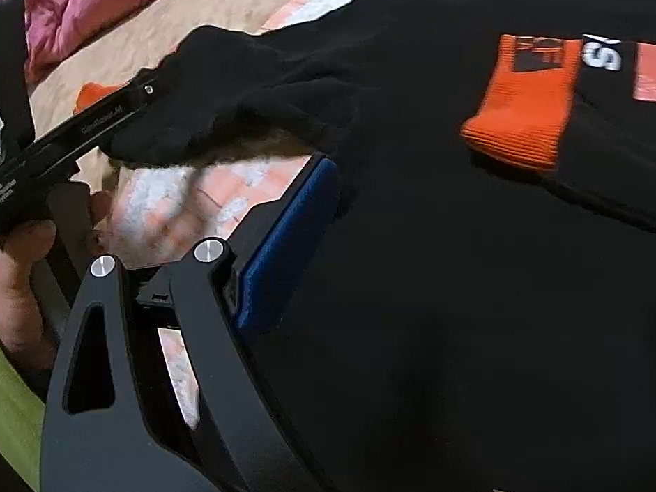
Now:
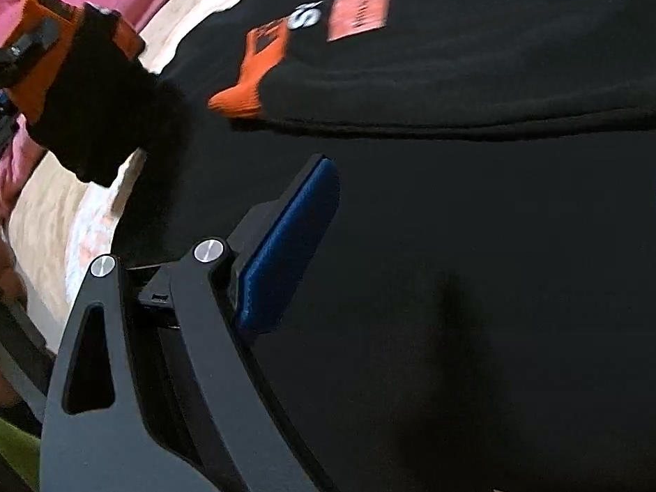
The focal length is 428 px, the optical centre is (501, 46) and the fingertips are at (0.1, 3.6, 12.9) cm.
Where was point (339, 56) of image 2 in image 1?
[639, 121]
